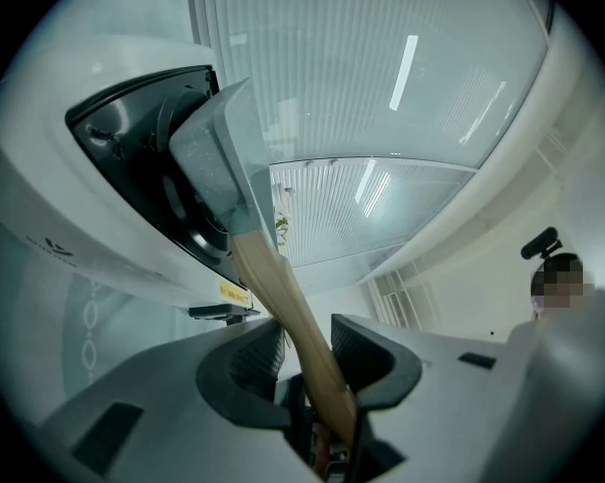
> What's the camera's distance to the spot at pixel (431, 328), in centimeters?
About 227.1 centimeters
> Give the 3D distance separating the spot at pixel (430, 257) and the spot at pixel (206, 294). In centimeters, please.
About 345.9 centimeters
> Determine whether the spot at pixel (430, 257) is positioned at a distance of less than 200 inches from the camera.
Yes
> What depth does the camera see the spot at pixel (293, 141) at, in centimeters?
About 45.9 centimeters
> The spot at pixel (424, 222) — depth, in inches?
About 52.1 inches
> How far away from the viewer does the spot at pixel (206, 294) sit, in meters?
About 0.100 meters
